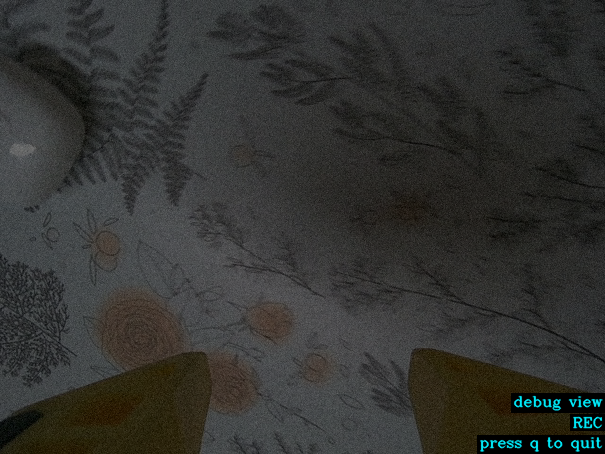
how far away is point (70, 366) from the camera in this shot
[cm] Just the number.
16.6
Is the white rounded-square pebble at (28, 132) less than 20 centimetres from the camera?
Yes
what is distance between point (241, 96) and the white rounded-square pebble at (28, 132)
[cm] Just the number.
7.2
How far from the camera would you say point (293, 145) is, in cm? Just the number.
13.2
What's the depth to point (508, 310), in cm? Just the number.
13.7
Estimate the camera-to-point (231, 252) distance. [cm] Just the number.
14.4
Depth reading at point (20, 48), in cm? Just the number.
13.5
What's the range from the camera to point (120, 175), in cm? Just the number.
14.2
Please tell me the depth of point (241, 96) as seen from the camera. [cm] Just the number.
13.0
